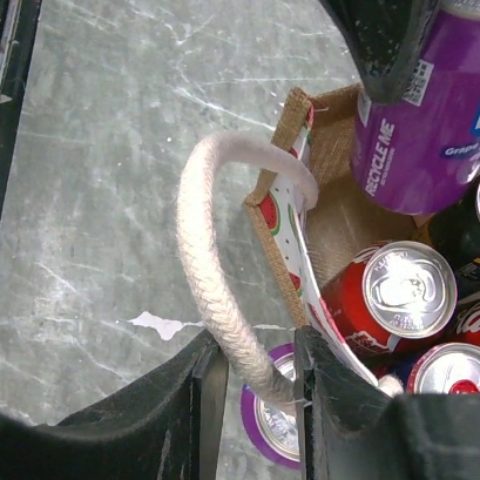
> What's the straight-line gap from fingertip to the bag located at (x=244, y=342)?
2.8 cm
